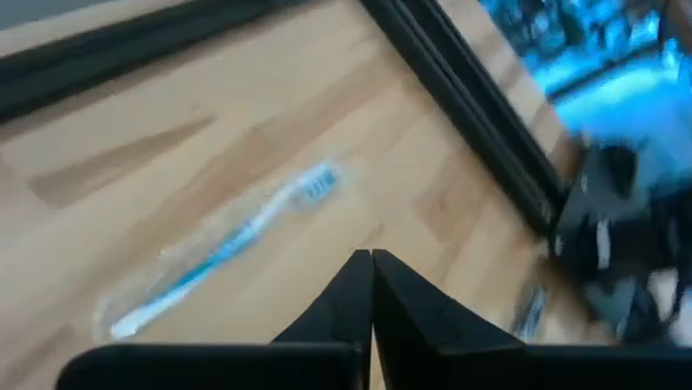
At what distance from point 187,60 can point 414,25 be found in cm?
21.6

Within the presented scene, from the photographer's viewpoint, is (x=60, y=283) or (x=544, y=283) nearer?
(x=60, y=283)

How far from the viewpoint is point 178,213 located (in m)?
0.21

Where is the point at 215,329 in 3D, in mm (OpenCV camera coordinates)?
(-70, 72, 200)

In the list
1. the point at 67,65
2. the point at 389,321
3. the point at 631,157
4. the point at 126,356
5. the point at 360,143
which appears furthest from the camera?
the point at 631,157

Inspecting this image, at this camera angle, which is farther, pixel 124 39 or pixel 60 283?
pixel 124 39

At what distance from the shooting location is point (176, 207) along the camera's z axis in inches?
8.23

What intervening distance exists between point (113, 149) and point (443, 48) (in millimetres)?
303

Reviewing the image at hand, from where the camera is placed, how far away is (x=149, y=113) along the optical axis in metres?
0.22

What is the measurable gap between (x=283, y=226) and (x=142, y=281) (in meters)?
0.08

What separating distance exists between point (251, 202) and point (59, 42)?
5.04 inches

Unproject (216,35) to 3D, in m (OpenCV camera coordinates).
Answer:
(-0.087, -0.107, 0.254)

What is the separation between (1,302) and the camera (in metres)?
0.16

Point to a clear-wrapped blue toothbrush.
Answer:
(223, 248)

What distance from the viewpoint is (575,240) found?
14.58 inches

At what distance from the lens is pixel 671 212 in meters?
0.33

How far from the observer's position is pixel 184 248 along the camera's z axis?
20.5cm

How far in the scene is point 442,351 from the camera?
56mm
